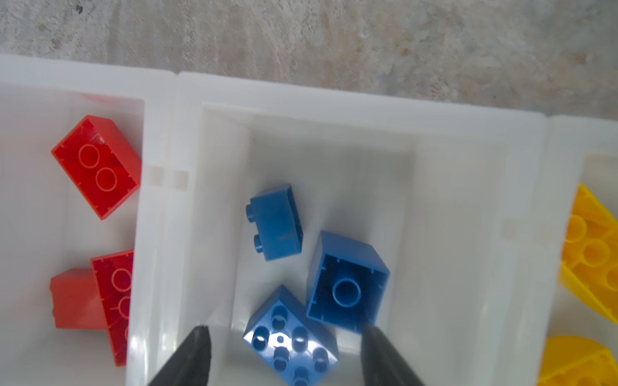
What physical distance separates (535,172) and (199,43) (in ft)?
0.588

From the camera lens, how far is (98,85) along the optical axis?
0.314 feet

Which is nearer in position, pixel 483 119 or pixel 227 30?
pixel 483 119

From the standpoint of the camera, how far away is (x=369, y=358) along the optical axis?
0.292ft

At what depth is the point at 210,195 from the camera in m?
0.117

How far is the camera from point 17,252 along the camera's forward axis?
152 millimetres

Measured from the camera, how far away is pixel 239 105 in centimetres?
9.4

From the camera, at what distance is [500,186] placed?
96 millimetres

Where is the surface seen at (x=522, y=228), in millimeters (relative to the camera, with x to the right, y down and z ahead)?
(69, 11, 96)

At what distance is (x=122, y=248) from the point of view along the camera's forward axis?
18.3 cm

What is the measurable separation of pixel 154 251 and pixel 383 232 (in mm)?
127

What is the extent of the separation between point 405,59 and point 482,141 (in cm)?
9.1

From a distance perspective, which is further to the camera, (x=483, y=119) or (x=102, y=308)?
(x=102, y=308)

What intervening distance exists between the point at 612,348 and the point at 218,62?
27.6cm

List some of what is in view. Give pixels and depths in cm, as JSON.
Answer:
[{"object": "studded blue brick", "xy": [291, 360], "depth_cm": 16.3}]

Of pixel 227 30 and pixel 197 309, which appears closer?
pixel 197 309

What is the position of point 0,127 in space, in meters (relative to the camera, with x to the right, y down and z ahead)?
(-0.160, -0.032, 0.133)

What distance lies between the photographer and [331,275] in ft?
0.462
